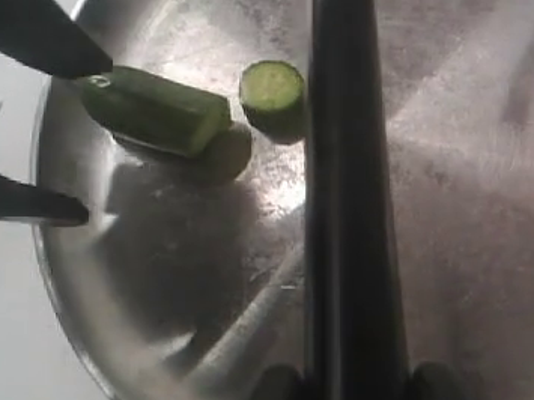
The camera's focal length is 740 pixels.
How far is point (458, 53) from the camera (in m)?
0.28
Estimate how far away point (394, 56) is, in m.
0.28
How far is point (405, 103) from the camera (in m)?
0.28
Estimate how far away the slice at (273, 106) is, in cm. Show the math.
Physical span ≈ 2.8 cm
Edges: (273, 60), (273, 140)
Span in pixels = 140 - 60 = 80 px
Distance = focal length * physical span / span in pixels = 740 * 2.8 / 80 = 25.9 cm
